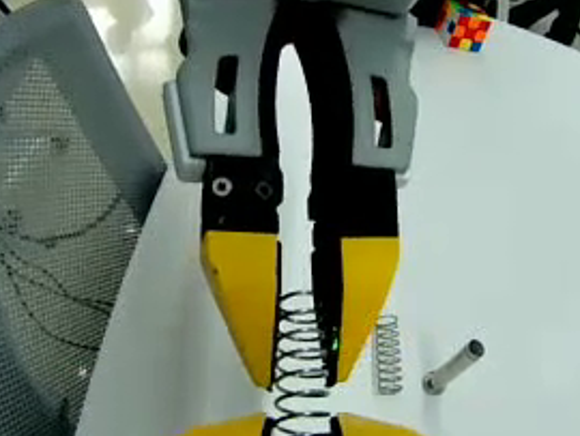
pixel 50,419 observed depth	26 centimetres
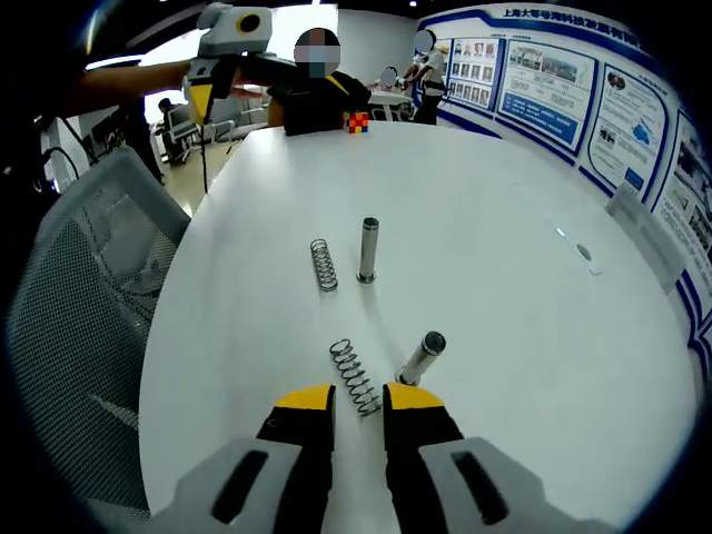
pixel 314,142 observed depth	47 centimetres
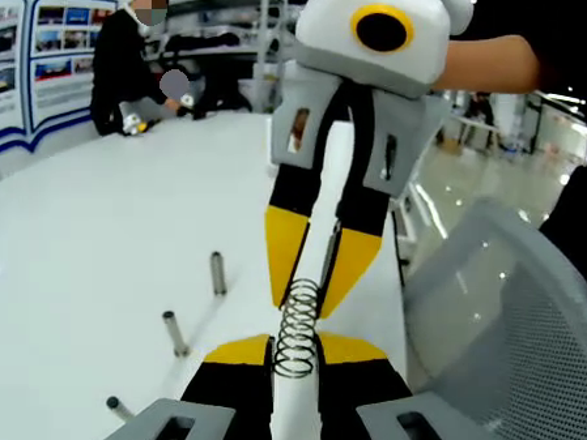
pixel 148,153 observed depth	79 centimetres
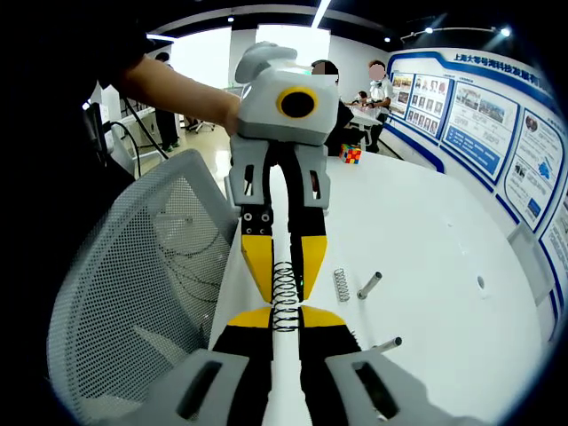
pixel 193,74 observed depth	318 centimetres
